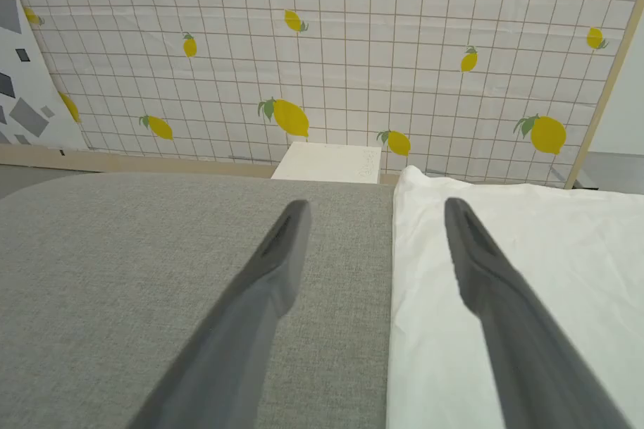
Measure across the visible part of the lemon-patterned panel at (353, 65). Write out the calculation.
True size ≈ 127.8 cm
Endpoints: (48, 65), (612, 65)
Size in pixels = 612 - 48 = 564 px
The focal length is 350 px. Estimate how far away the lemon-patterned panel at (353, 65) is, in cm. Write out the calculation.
Distance from the camera = focal length · true size / size in pixels = 350 · 127.8 / 564 = 79.3 cm
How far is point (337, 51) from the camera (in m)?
0.734
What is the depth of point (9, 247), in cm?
26.0
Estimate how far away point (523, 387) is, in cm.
6.5
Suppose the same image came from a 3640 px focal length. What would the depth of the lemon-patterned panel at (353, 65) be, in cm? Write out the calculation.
Distance from the camera = focal length · true size / size in pixels = 3640 · 127.8 / 564 = 824.8 cm
